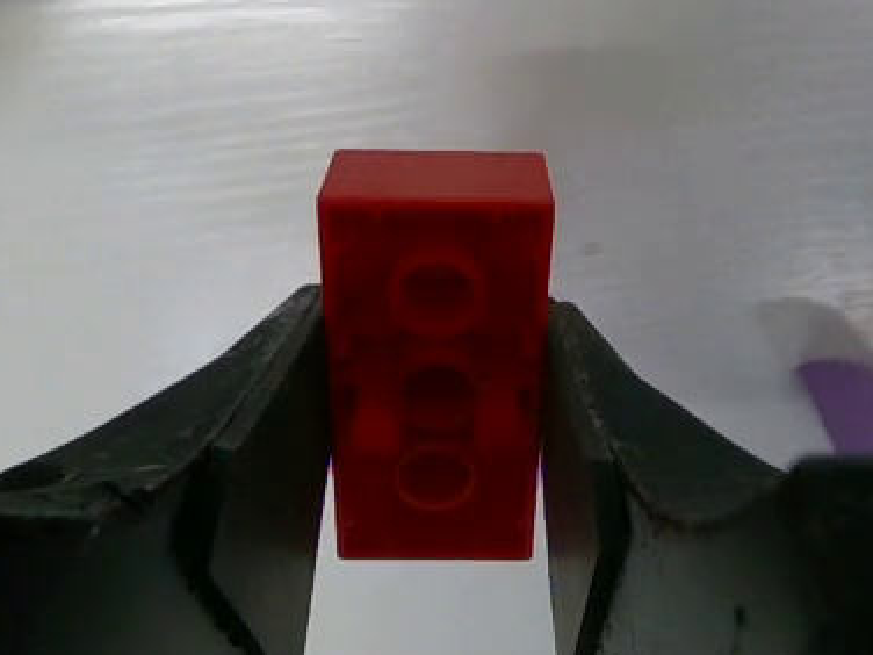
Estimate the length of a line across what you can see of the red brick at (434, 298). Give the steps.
Actual size ≈ 6.3 cm
Edges: (430, 557), (437, 151)
Size in pixels = √((437 - 430)² + (557 - 151)²) = 406 px
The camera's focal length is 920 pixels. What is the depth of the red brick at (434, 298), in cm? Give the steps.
Distance = focal length · actual size / size in pixels = 920 · 6.3 / 406 = 14.3 cm
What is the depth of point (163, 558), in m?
0.068
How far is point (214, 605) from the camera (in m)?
0.081
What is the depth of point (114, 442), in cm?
8.5
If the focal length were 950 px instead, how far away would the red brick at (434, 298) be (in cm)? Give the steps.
Distance = focal length · actual size / size in pixels = 950 · 6.3 / 406 = 14.7 cm
